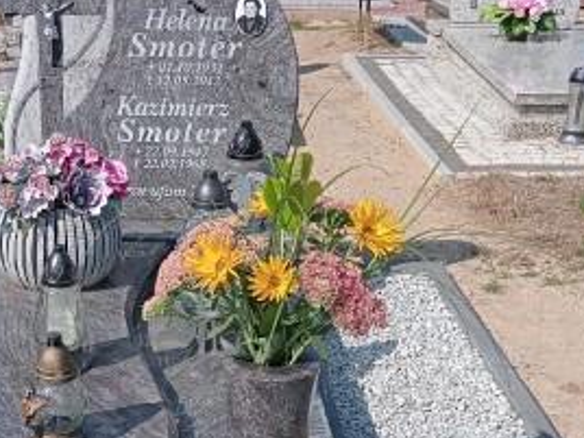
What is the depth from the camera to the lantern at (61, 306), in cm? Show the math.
Edges: (62, 243), (62, 344)
True size across the line of sight ~ 23.0 cm
Size in the image = 344 - 243 = 101 px
Focal length ~ 1120 px
Distance = focal length * true size / size in the image = 1120 * 23.0 / 101 = 255.0 cm
